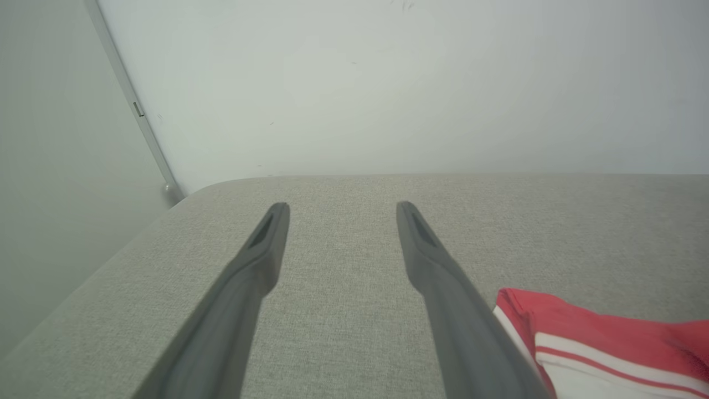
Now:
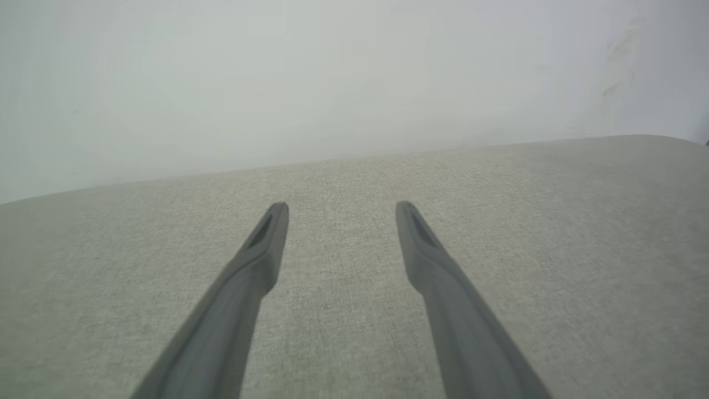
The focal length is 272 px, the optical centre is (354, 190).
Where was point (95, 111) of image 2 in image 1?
[282, 123]
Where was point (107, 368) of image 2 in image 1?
[351, 272]
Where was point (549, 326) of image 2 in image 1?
[641, 302]
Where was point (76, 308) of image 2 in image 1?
[321, 242]
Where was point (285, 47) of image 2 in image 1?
[425, 80]
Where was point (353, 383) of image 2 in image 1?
[498, 303]
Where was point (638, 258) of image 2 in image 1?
out of view
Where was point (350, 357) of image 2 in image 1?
[495, 291]
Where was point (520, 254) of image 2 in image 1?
[626, 256]
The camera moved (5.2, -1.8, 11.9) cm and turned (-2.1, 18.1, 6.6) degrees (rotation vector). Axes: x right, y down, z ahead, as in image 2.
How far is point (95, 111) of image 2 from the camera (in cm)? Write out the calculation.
Same point in image 1: (282, 123)
Lens distortion: too large to triangulate
Estimated depth ≈ 42.9 cm
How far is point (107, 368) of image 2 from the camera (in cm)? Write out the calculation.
Same point in image 1: (351, 272)
Lens distortion: too large to triangulate
Estimated depth ≈ 13.1 cm
